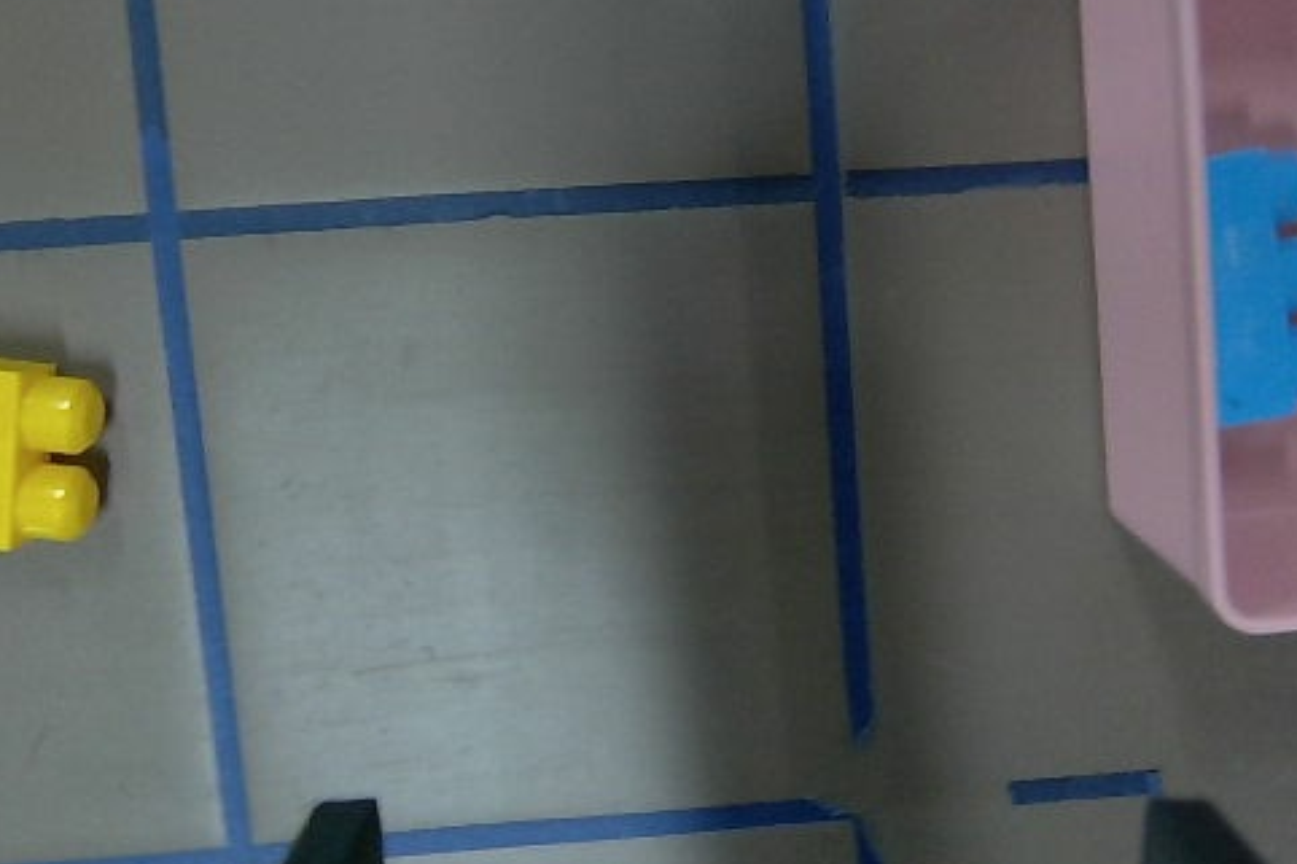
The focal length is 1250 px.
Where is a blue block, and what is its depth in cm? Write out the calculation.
Position in the image: (1268, 273)
Endpoints: (1265, 151), (1280, 414)
Size in the image = sqrt((1280 - 1265)^2 + (414 - 151)^2) = 263 px
True size ≈ 9.1 cm
Depth = focal length * true size / size in the image = 1250 * 9.1 / 263 = 43.3 cm
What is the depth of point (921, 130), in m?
0.458
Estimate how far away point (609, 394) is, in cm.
46.3
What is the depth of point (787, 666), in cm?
47.6
